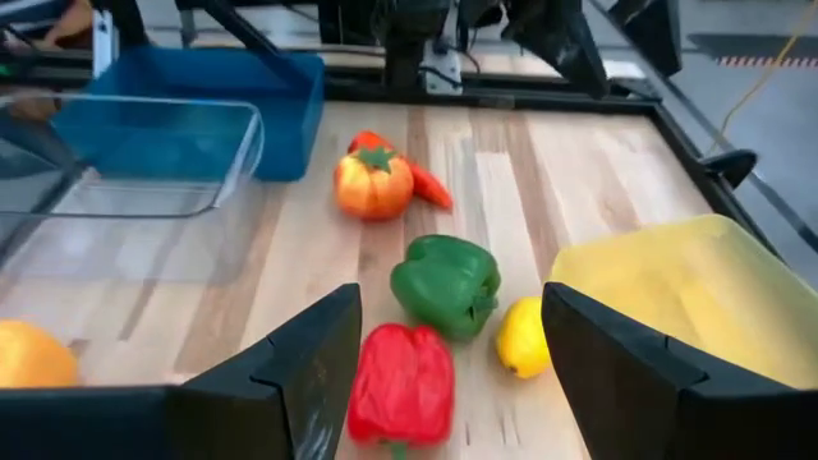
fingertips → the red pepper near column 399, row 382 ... 16.3 centimeters
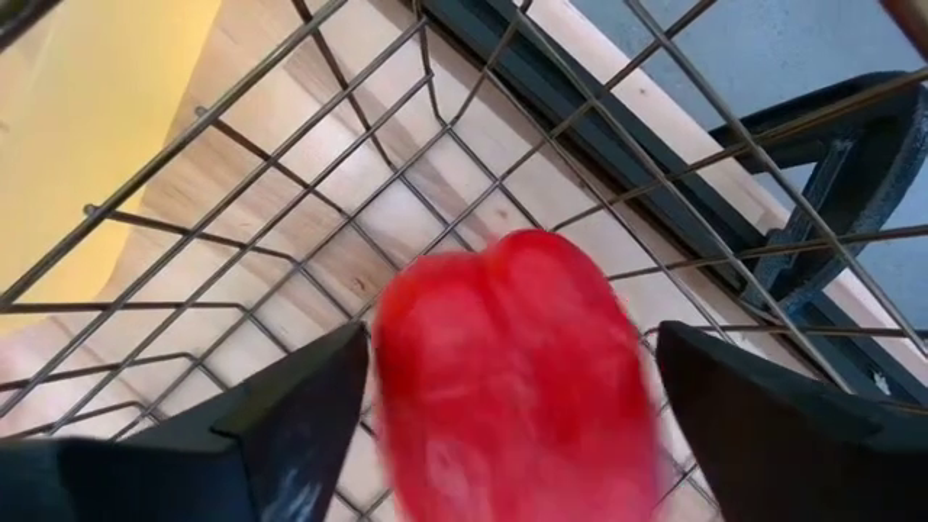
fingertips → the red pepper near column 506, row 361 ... 2.2 centimeters
